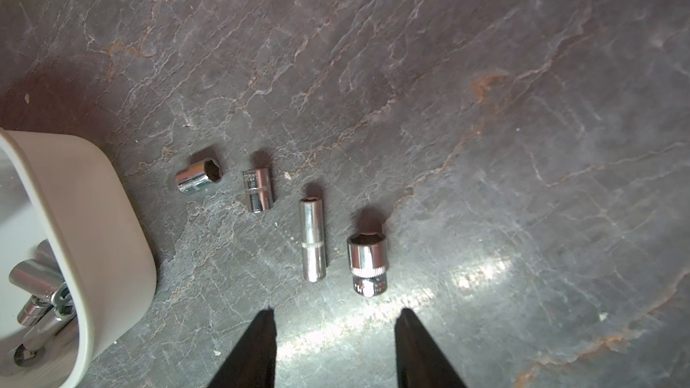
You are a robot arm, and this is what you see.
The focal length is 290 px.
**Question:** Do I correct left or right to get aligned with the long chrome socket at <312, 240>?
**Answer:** left

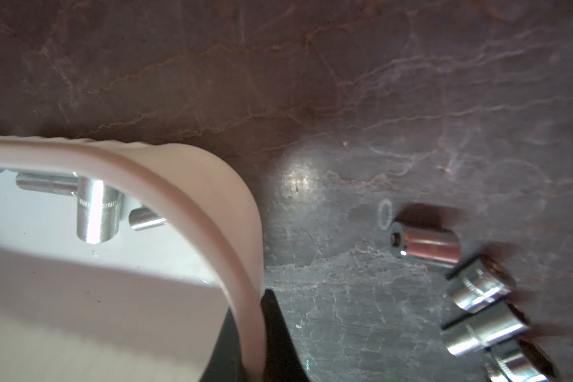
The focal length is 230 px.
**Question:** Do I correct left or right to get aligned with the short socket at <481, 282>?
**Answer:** right

